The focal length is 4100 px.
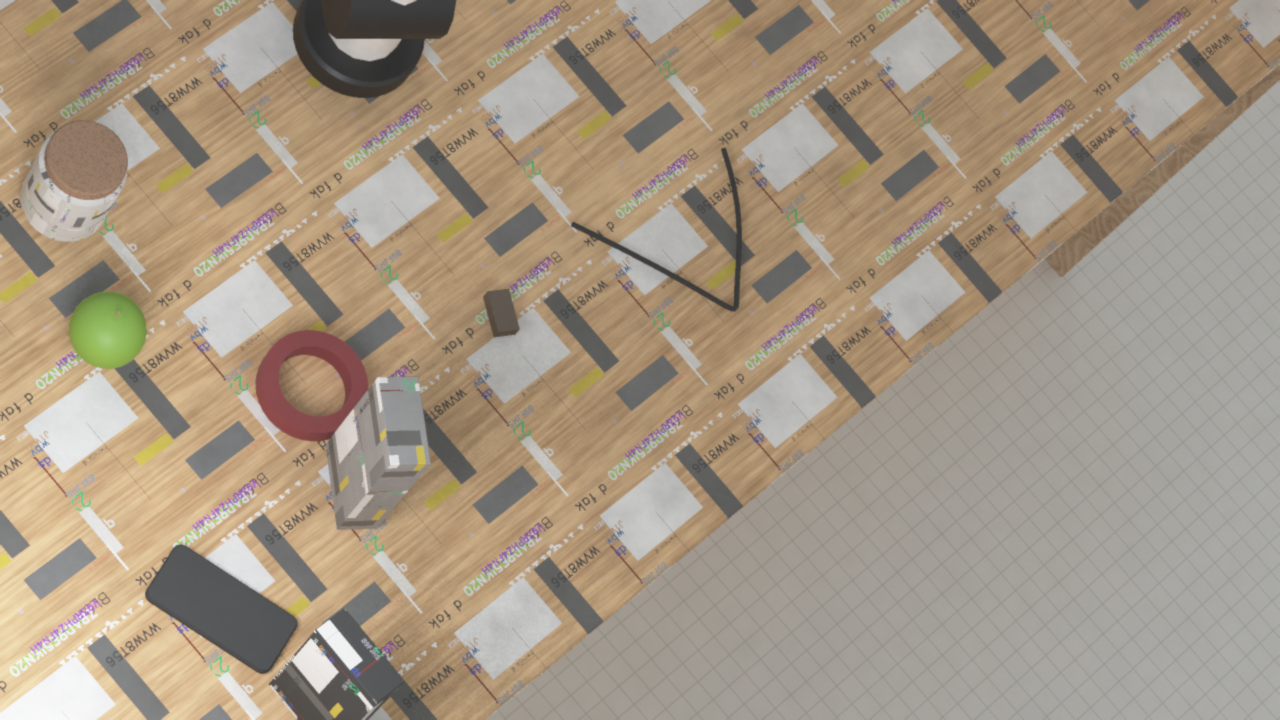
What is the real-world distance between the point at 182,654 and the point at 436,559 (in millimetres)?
287

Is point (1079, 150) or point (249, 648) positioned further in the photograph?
point (1079, 150)

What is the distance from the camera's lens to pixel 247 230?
4177 millimetres

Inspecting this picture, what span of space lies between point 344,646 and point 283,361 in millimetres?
391

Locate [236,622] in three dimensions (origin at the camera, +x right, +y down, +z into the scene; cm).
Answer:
(-39.4, 25.6, 400.2)

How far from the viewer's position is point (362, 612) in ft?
13.32

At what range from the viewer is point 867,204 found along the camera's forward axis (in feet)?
14.60

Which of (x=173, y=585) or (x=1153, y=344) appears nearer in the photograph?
(x=173, y=585)

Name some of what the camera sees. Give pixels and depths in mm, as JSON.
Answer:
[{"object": "box", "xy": [336, 674], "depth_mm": 3873}, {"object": "phone", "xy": [221, 609], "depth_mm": 4002}]

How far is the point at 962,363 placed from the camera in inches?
209.16

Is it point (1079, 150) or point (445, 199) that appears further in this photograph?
point (1079, 150)

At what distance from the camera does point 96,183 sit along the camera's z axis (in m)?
4.01

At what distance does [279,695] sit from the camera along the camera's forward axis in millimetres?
3993

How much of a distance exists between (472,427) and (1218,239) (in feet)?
5.46

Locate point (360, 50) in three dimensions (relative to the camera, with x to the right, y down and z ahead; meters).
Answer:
(-0.289, -0.320, 4.241)

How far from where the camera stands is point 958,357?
5314 millimetres

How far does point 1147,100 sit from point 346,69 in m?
0.96

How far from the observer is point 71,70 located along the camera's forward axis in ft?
13.70
